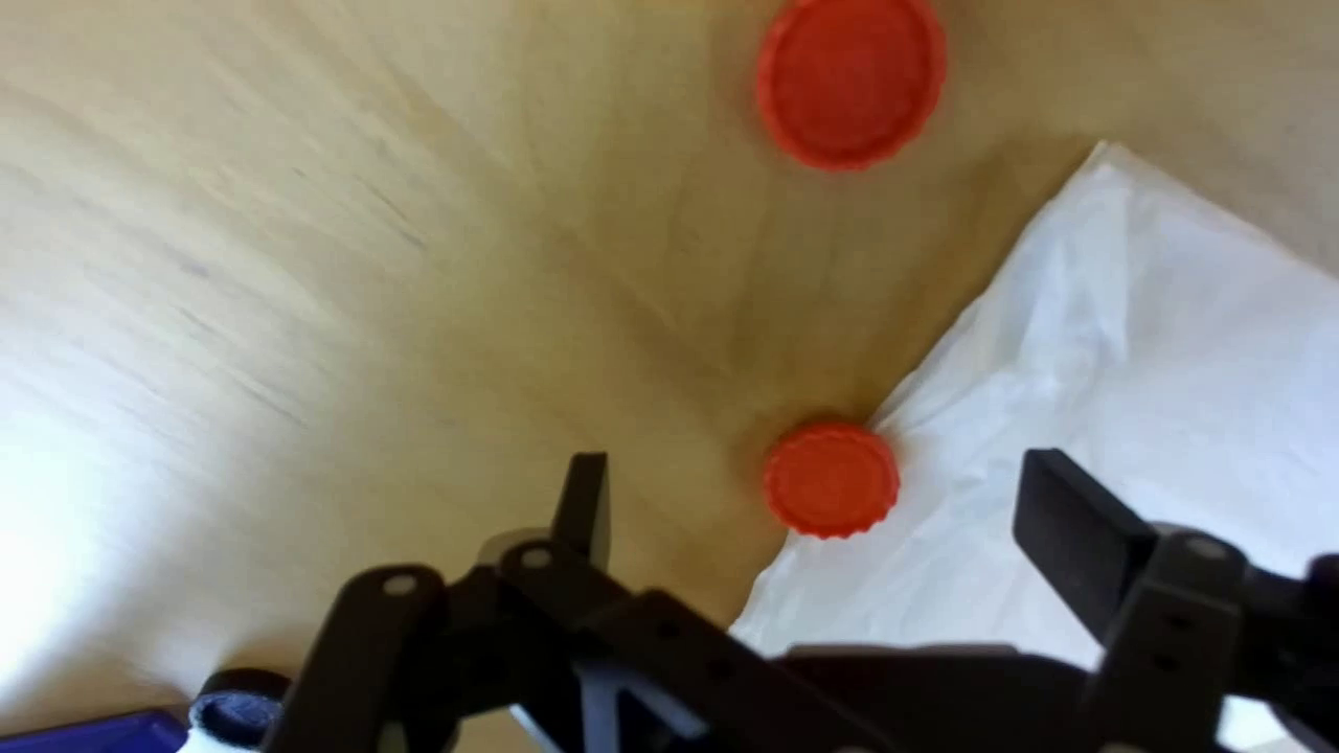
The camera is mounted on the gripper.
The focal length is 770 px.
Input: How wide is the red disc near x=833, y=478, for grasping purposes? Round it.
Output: 3 cm
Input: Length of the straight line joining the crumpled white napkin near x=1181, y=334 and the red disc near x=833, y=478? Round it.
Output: 8 cm
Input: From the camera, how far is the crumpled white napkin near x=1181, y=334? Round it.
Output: 17 cm
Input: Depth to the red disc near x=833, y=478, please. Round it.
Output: 18 cm
